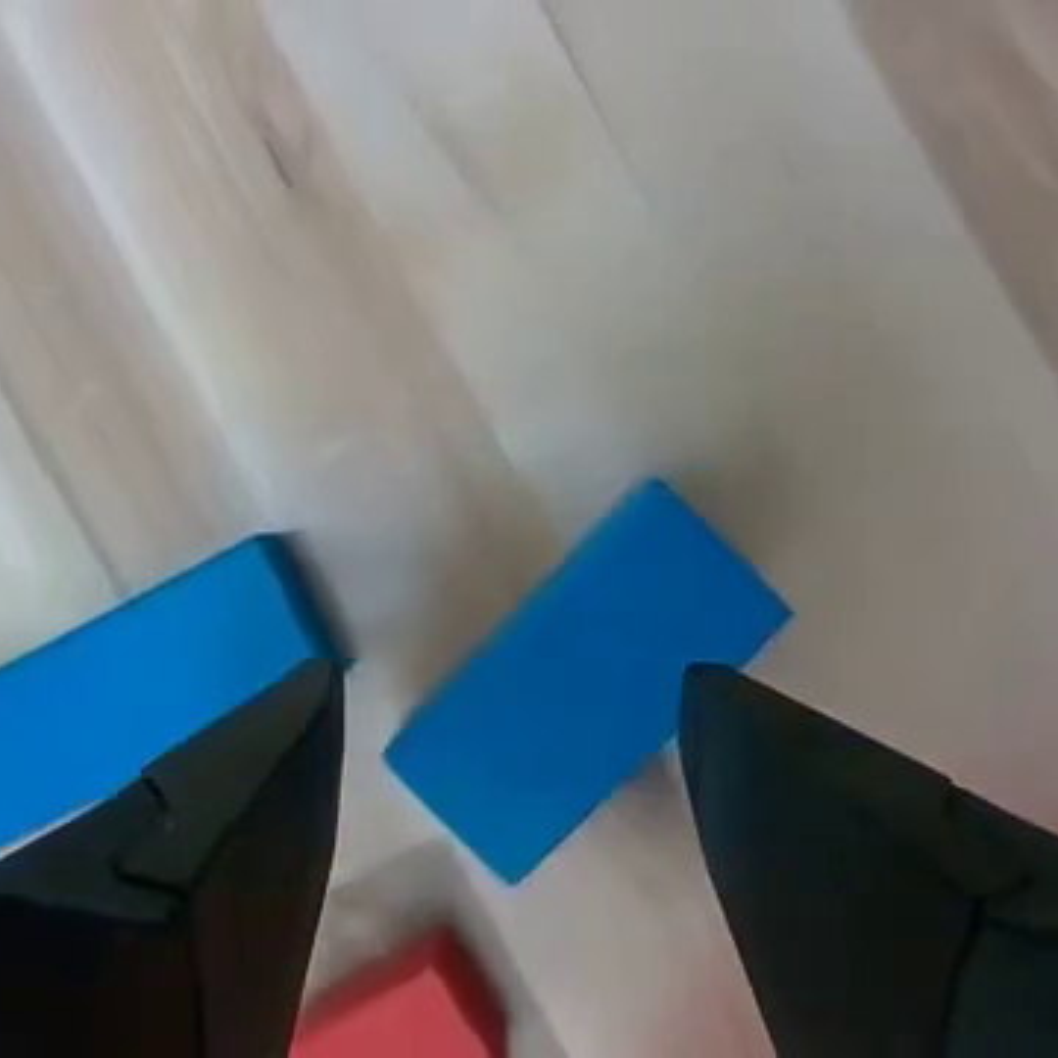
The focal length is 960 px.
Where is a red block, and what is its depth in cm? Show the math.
Pixel: (412, 1012)
Endpoints: (324, 993), (492, 993)
Span in the image = 492 − 324 = 168 px
Actual span ≈ 3.0 cm
Distance = focal length × actual span ÷ span in the image = 960 × 3.0 ÷ 168 = 17.1 cm
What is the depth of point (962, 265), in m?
0.160
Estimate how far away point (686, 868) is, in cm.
17.0
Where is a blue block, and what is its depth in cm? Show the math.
Pixel: (545, 724)
Endpoints: (444, 823), (722, 545)
Span in the image = √((722 − 444)² + (823 − 545)²) = 393 px
Actual span ≈ 5.9 cm
Distance = focal length × actual span ÷ span in the image = 960 × 5.9 ÷ 393 = 14.4 cm
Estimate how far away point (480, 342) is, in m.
0.170
